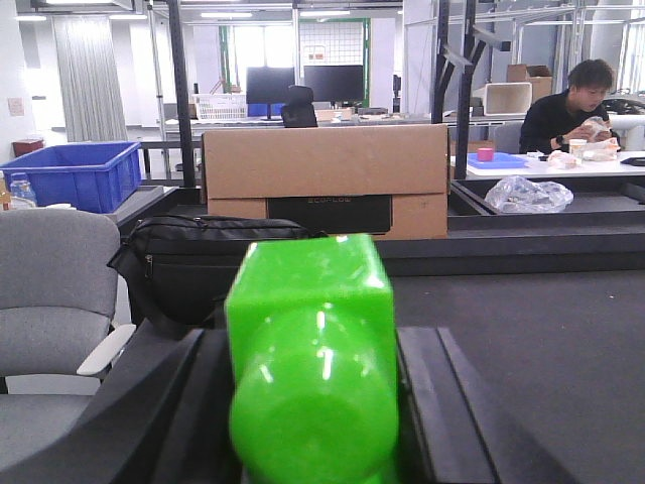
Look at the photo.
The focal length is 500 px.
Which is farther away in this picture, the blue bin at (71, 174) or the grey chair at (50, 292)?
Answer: the blue bin
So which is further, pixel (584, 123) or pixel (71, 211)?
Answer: pixel (584, 123)
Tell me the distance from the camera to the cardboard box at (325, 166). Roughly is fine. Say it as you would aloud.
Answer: ninety-two centimetres
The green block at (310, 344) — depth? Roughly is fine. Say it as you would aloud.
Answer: eight centimetres
